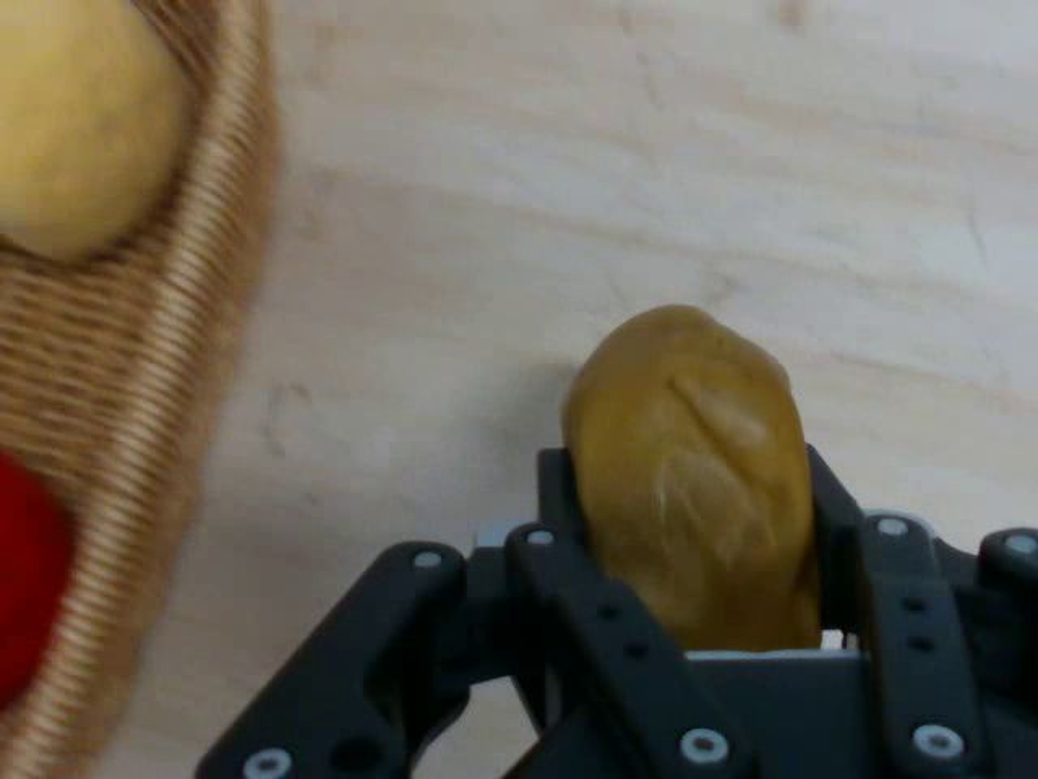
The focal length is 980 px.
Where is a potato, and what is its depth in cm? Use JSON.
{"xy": [696, 473], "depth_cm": 16.2}
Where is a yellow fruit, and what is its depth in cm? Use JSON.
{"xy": [73, 122], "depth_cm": 23.8}
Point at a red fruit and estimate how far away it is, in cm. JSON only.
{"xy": [25, 567], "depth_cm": 24.3}
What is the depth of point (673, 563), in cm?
15.8
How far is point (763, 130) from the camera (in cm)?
28.4
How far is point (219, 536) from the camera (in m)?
0.266
